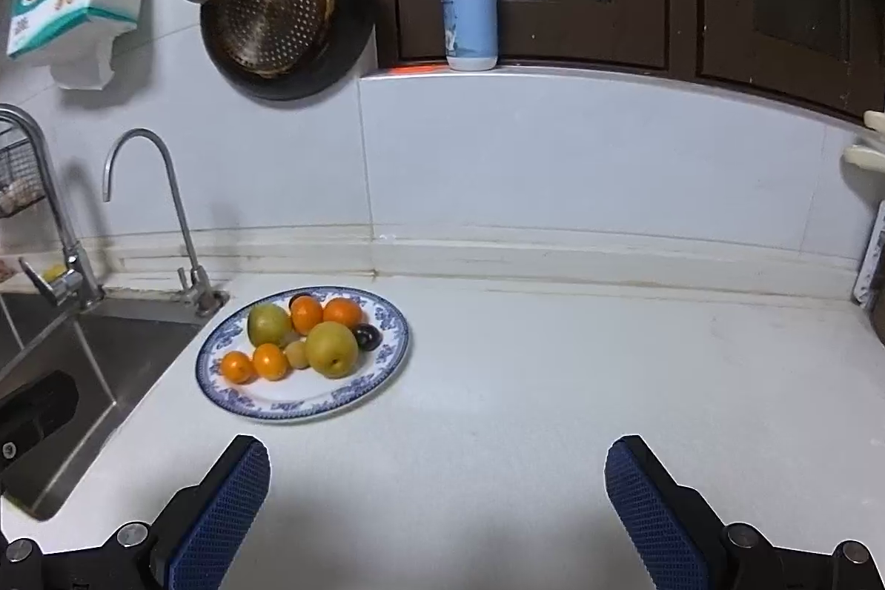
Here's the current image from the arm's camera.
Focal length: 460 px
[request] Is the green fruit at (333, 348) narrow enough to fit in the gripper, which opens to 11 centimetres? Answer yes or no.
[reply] yes
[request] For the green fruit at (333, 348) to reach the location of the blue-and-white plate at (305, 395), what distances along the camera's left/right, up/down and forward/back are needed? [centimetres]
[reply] left 2.6 centimetres / down 4.1 centimetres / back 0.6 centimetres
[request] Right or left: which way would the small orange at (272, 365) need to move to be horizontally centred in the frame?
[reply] right
